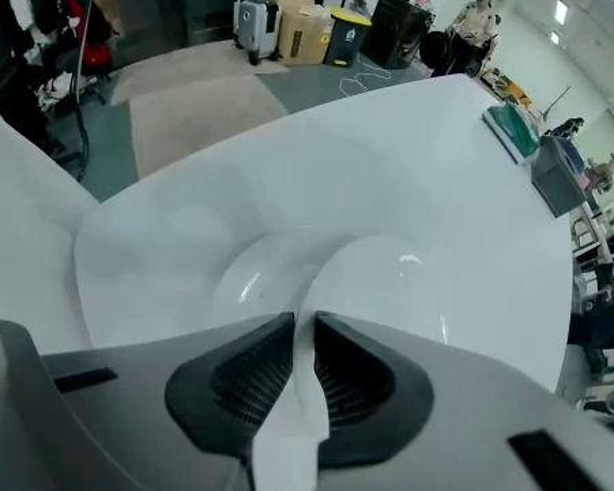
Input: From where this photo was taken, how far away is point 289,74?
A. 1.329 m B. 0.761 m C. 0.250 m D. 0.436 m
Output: A. 1.329 m
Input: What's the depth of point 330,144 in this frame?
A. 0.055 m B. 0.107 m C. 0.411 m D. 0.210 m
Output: D. 0.210 m
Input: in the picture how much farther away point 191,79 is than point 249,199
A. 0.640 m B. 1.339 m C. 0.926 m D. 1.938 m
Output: C. 0.926 m
